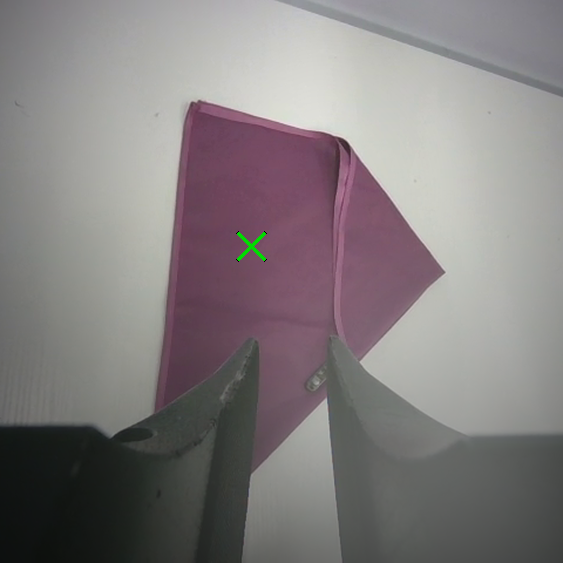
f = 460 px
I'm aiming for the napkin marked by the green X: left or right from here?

Left.

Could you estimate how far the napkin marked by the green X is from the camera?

50 centimeters.

